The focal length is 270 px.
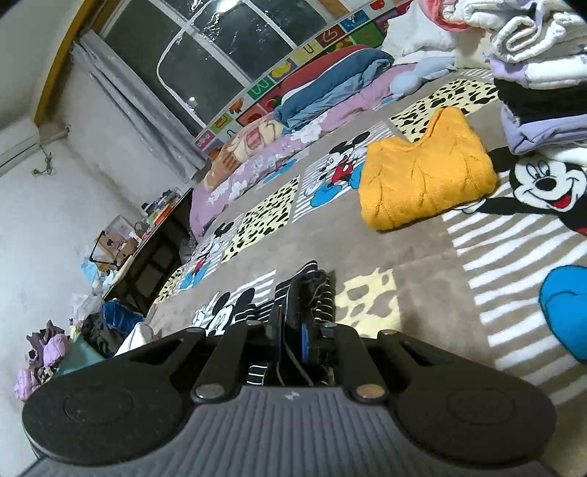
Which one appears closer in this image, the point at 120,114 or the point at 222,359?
the point at 222,359

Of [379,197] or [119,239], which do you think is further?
[119,239]

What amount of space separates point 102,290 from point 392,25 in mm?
2188

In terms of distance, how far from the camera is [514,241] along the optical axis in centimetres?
20.3

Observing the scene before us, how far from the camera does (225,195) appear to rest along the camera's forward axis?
136.7 centimetres

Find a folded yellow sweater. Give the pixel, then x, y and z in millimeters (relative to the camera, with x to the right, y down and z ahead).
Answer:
(422, 176), at (161, -87, 300)

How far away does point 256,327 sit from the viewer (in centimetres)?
9.6

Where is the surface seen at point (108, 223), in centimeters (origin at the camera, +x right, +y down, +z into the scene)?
(-150.8, -20.3, 191.5)

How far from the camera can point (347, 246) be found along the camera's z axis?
0.409 meters

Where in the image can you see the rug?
[422,257]

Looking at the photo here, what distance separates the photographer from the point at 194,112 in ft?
5.152

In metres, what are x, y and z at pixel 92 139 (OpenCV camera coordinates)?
(-1.674, -0.920, 1.737)

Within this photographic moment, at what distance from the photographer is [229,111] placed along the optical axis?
59.95 inches

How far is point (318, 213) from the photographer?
0.557 metres

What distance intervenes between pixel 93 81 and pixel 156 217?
119.9 centimetres

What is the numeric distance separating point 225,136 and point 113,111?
987 mm

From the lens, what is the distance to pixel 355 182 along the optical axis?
1.774 feet

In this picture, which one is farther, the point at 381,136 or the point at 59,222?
the point at 59,222

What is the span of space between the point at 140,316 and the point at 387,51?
1911mm
